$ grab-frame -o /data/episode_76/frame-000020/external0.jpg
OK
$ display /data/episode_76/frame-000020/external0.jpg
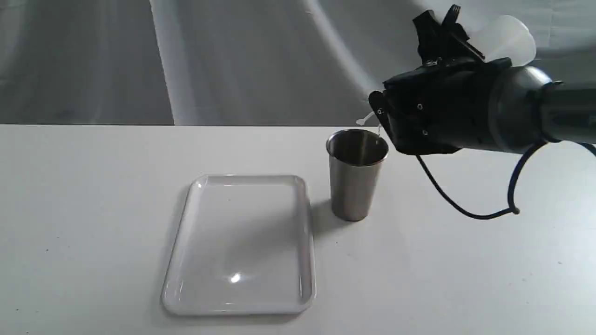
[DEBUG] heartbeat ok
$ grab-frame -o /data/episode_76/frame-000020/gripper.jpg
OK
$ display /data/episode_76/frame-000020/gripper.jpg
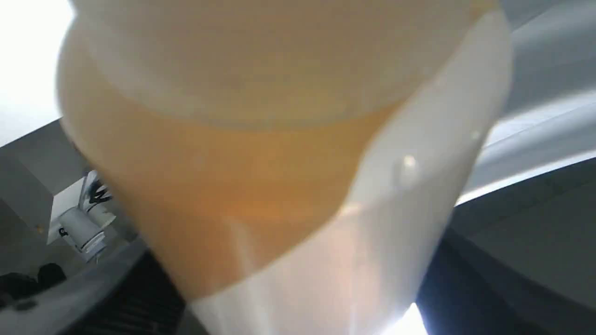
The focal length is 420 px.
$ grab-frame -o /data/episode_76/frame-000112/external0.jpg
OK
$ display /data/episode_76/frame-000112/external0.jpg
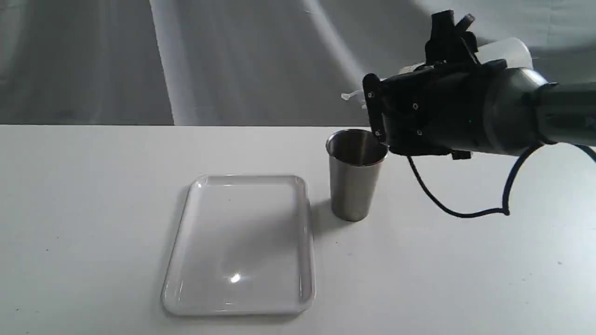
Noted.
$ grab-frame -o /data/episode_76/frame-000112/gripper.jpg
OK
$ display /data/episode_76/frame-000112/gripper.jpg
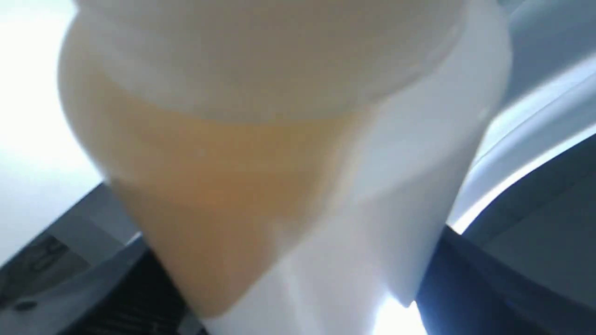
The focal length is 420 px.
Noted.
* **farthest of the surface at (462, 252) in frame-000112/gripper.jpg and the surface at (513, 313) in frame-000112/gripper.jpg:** the surface at (462, 252) in frame-000112/gripper.jpg
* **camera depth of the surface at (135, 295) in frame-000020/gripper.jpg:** 8.1 cm
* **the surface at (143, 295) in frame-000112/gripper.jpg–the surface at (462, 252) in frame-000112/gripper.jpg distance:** 6.8 cm
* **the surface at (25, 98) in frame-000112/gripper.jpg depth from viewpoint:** 34.6 cm
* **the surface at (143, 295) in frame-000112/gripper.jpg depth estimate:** 8.4 cm
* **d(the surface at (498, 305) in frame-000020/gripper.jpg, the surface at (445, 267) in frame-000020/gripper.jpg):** 2.3 cm
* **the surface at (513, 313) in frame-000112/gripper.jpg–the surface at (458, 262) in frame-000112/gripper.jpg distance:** 2.2 cm
